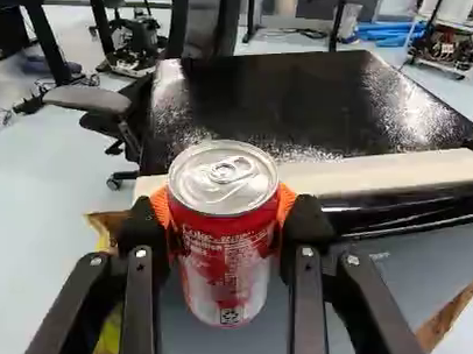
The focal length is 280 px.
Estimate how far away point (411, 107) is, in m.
0.427
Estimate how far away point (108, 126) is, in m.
0.944
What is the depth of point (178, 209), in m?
0.128
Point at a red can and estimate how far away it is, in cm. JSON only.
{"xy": [223, 185], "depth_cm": 13.2}
